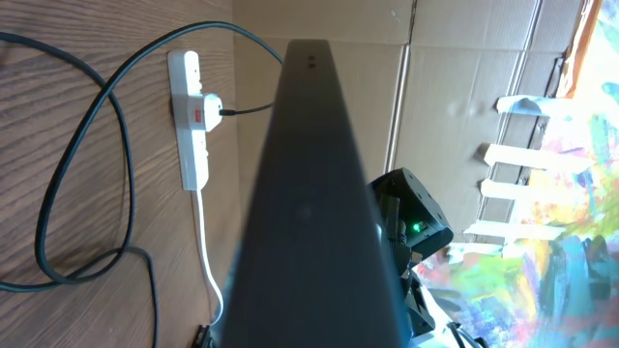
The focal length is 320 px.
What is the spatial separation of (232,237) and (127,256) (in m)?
0.508

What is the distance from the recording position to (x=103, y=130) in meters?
0.292

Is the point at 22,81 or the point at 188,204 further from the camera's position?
the point at 188,204

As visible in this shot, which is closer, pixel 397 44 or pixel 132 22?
pixel 132 22

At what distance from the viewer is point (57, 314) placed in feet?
0.796

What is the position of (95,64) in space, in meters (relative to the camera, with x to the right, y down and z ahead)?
(-0.192, -0.098, 0.277)

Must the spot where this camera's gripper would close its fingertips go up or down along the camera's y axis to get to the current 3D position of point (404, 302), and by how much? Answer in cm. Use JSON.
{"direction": "down", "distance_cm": 7.7}

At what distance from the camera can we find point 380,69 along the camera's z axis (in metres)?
0.825

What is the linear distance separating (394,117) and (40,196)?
2.622ft

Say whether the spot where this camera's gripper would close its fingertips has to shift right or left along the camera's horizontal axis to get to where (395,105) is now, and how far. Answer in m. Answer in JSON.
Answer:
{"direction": "right", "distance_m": 0.233}

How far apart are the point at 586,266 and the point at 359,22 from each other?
3.662ft

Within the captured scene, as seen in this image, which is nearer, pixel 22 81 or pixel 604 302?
pixel 22 81

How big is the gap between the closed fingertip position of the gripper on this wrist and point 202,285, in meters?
0.575

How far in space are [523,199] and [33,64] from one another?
3.815ft

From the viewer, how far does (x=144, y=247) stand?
377mm

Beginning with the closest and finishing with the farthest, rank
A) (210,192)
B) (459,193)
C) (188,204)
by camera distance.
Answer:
(188,204), (210,192), (459,193)

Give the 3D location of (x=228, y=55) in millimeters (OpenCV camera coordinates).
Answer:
(-195, -284, 747)

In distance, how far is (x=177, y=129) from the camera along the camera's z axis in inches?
17.82

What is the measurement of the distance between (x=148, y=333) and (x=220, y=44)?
551 millimetres

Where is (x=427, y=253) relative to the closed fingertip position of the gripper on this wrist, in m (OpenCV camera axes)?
(0.098, 0.032, 0.165)

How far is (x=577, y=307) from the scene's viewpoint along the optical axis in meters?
1.128

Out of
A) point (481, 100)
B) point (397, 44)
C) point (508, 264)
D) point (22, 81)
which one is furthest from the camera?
point (508, 264)

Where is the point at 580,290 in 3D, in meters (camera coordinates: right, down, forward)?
(0.958, 0.412, 1.102)

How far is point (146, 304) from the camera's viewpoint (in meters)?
0.384

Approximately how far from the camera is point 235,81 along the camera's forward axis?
32.71 inches

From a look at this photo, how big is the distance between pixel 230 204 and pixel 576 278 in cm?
120.6

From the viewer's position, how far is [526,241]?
1.038 m
